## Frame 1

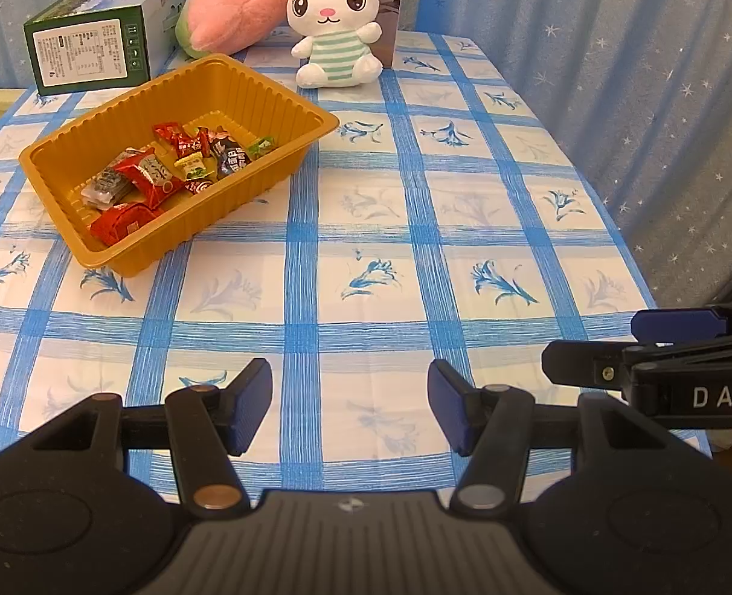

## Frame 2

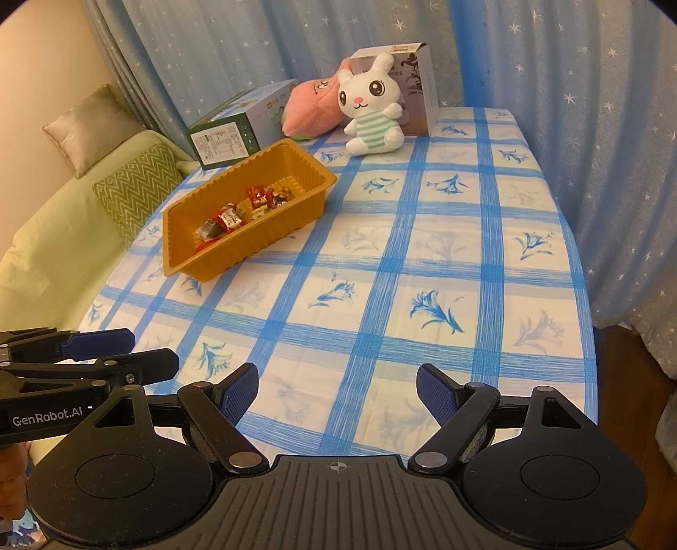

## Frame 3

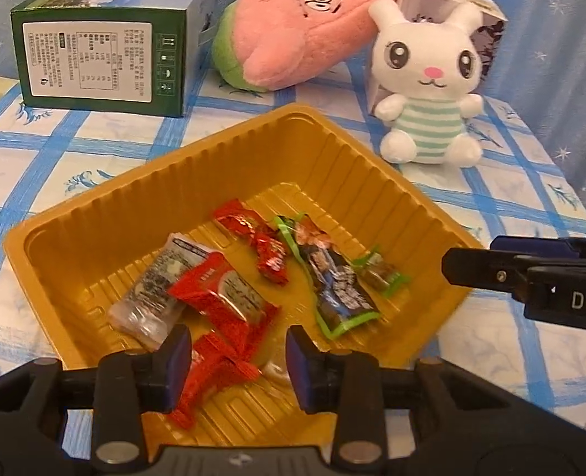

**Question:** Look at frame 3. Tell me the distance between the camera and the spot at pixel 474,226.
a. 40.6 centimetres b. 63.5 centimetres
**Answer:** a

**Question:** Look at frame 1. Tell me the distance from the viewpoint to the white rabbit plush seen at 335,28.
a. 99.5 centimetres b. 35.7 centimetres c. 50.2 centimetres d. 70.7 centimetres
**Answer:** c

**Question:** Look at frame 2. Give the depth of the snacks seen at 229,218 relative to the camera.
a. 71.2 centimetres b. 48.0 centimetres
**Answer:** b

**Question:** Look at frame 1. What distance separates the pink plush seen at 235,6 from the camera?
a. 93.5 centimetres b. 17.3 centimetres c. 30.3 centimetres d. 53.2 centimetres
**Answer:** d

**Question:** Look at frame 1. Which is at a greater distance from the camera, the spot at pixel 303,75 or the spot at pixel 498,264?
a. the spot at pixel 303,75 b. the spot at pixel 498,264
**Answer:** a

